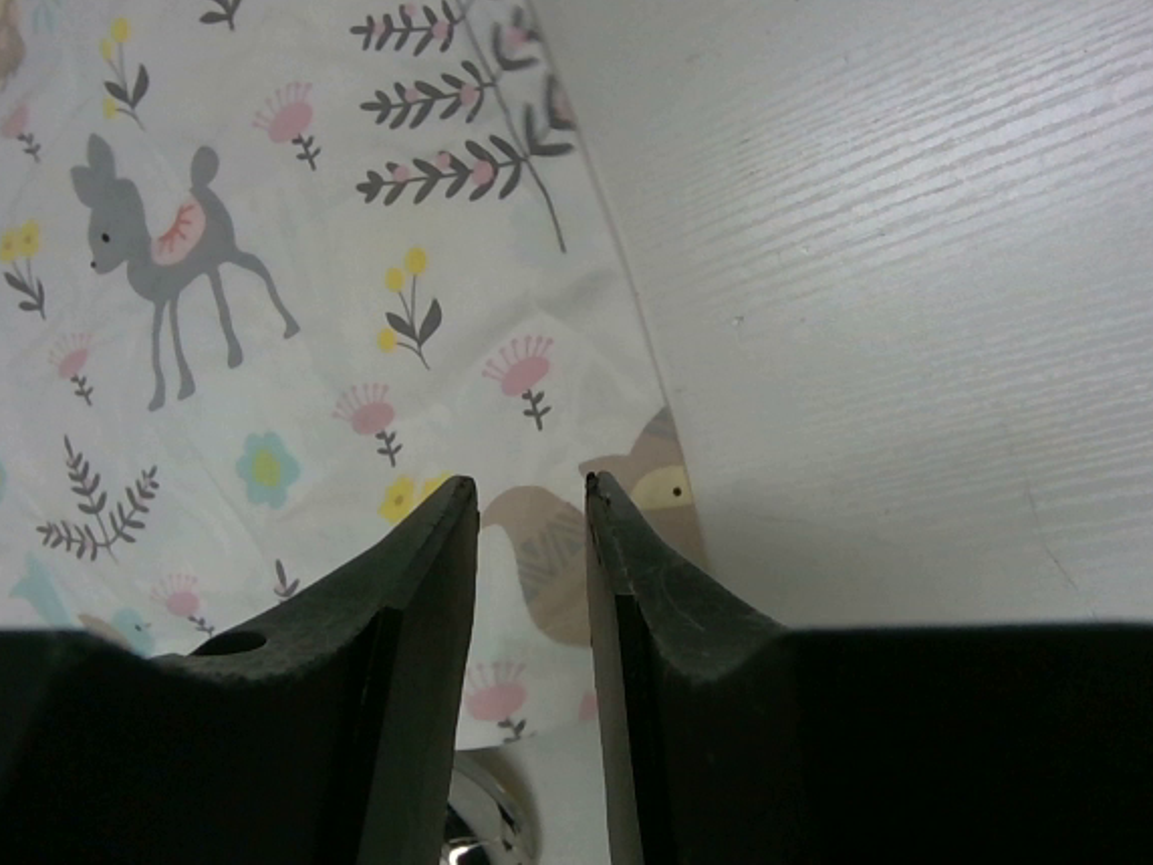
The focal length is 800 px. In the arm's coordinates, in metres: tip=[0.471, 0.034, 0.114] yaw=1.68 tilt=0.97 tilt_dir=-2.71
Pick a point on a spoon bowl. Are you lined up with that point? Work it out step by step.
Spoon bowl: pixel (484, 825)
Spot straight below the gripper: (660, 462)
Offset right in the image ≈ -0.053 m
Offset up in the image ≈ -0.107 m
Image right, in the arm's axes = (cos(yaw), sin(yaw)) = (cos(1.68), sin(1.68)) = (-0.109, 0.994)
Image up, in the arm's axes = (-sin(yaw), cos(yaw)) = (-0.994, -0.109)
Move = offset right × image right + offset up × image up = -0.053 × (-0.109, 0.994) + (-0.107) × (-0.994, -0.109) = (0.112, -0.041) m
New position = tip + move = (0.471, 0.034) + (0.112, -0.041) = (0.583, -0.007) m
Distance to move = √(0.112² + (-0.041)²) = 0.119 m
Lined up (within 0.02 m)? 0.119 ≥ 0.02, so no
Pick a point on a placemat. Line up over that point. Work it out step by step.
Placemat: pixel (212, 200)
Spot straight below the gripper: (660, 462)
Offset right in the image ≈ -0.155 m
Offset up in the image ≈ 0.088 m
Image right, in the arm's axes = (cos(yaw), sin(yaw)) = (cos(1.68), sin(1.68)) = (-0.109, 0.994)
Image up, in the arm's axes = (-sin(yaw), cos(yaw)) = (-0.994, -0.109)
Move = offset right × image right + offset up × image up = -0.155 × (-0.109, 0.994) + 0.088 × (-0.994, -0.109) = (-0.071, -0.164) m
New position = tip + move = (0.471, 0.034) + (-0.071, -0.164) = (0.400, -0.130) m
Distance to move = √((-0.071)² + (-0.164)²) = 0.179 m
Already lined up (within 0.02 m)? 0.179 ≥ 0.02, so no
